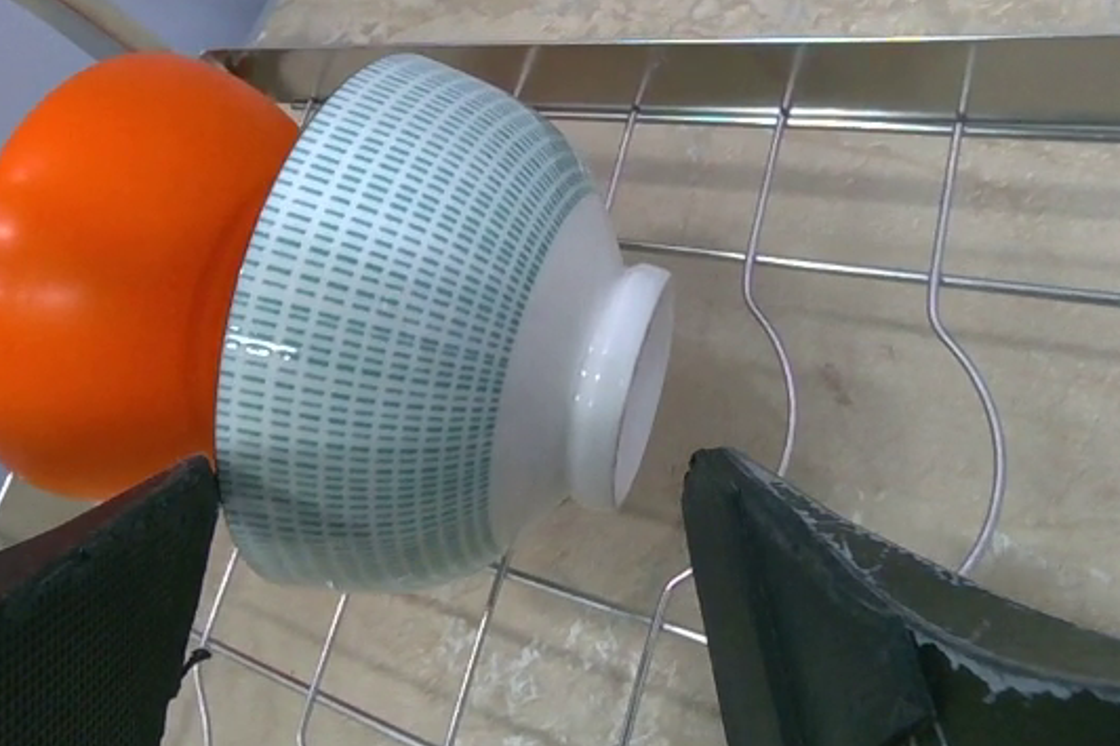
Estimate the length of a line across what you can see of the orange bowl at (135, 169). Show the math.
Actual size ≈ 9.7 cm
Edge pixels: (49, 490), (164, 54)
Size in pixels = sqrt((164 - 49)^2 + (490 - 54)^2) = 451 px
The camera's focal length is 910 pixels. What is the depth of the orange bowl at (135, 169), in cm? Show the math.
Distance = focal length * actual size / size in pixels = 910 * 9.7 / 451 = 19.6 cm
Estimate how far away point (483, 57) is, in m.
0.245
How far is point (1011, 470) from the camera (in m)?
0.208
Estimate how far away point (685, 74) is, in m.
0.213
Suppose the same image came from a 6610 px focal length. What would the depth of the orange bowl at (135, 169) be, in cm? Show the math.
Distance = focal length * actual size / size in pixels = 6610 * 9.7 / 451 = 142.2 cm
